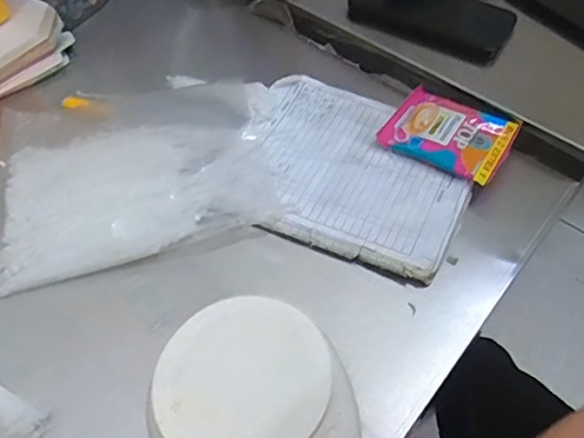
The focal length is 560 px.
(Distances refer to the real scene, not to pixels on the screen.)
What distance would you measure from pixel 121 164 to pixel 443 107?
0.286 meters

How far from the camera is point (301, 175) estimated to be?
1.565 feet

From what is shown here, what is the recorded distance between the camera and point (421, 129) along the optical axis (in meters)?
0.486

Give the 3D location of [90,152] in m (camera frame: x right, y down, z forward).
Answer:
(-0.168, -0.057, 0.493)

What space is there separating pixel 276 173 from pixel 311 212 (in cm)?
5.5

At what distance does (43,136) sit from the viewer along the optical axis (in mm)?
505

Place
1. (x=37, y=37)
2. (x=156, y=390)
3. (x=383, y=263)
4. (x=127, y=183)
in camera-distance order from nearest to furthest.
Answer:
(x=156, y=390) < (x=383, y=263) < (x=127, y=183) < (x=37, y=37)

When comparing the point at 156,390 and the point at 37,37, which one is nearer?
the point at 156,390

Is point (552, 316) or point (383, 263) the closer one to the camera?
point (383, 263)

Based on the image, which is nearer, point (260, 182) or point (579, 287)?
point (260, 182)

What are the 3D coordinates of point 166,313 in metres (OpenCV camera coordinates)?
(-0.098, 0.075, 0.465)

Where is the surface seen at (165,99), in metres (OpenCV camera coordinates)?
(-0.115, -0.111, 0.530)

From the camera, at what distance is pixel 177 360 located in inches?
14.30

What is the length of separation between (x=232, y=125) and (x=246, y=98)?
0.092 ft

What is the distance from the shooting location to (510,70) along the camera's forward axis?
561 mm

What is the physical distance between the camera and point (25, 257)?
0.435 meters

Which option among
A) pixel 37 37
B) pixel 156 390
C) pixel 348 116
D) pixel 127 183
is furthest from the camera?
pixel 37 37

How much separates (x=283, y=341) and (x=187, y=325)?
0.064 metres

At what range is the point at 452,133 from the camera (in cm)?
48.1

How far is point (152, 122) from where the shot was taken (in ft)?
1.686

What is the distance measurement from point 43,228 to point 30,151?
87 mm

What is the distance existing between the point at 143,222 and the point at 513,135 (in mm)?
322

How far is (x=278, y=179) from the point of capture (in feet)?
1.568
